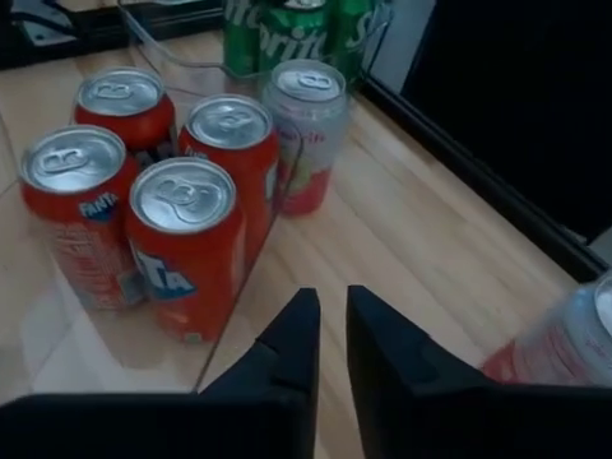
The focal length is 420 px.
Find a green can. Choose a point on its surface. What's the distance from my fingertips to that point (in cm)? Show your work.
Where the fingertips would meet: pixel (322, 300), depth ≈ 10.9 cm
Green can: pixel (295, 19), depth ≈ 38.2 cm
Ahead = object depth - fingertip depth = 38.2 - 10.9 = 27.3 cm
Right of the fingertips ≈ 0.2 cm
Down from the fingertips ≈ -21.3 cm
Total distance = √(ahead² + right² + down²) = √(27.3² + 0.2² + (-21.3)²) = 34.6 cm
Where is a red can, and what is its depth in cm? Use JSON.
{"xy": [226, 134], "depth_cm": 25.1}
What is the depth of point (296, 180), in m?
0.340
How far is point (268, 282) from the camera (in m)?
0.336
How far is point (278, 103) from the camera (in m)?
0.295
